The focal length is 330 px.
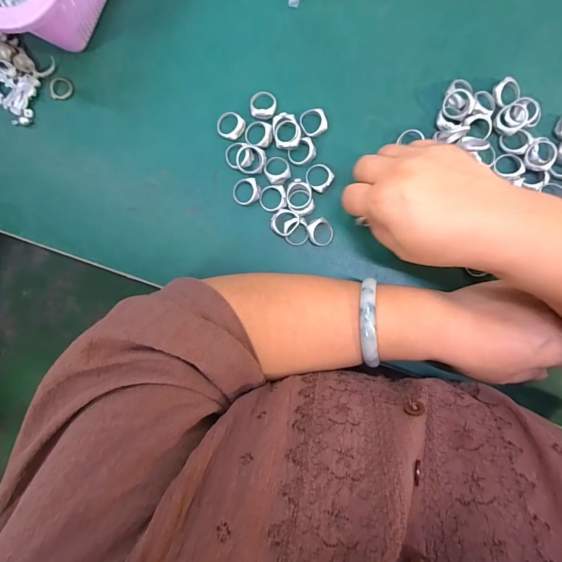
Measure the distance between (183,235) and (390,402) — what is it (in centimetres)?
21.5

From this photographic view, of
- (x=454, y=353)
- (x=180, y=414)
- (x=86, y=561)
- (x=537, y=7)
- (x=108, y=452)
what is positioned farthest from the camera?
(x=537, y=7)

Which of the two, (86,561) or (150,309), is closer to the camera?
(86,561)

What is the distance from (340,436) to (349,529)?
1.75 inches

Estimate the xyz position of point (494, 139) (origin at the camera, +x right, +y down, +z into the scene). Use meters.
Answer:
(0.185, -0.123, 0.289)

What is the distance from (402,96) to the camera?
0.290m

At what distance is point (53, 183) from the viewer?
0.293 m

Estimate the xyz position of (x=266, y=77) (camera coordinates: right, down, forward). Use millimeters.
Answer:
(-13, -179, 292)

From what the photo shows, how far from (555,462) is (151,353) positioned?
23.4 cm

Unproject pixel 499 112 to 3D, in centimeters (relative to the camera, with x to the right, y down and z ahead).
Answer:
(18.5, -14.2, 28.1)

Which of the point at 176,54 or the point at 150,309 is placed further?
the point at 176,54

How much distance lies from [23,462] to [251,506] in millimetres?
123

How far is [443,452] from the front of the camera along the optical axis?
0.202 metres

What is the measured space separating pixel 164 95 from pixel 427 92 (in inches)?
8.97

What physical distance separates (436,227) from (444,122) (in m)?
0.133

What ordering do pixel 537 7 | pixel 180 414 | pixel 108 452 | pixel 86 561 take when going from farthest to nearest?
pixel 537 7 > pixel 180 414 > pixel 108 452 > pixel 86 561

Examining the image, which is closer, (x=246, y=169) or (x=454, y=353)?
(x=454, y=353)

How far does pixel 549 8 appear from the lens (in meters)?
0.280

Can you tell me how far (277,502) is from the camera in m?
0.157

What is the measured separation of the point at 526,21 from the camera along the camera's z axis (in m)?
0.281

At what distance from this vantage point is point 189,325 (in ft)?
0.632

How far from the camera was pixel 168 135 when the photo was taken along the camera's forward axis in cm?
29.1

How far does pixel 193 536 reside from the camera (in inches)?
5.43
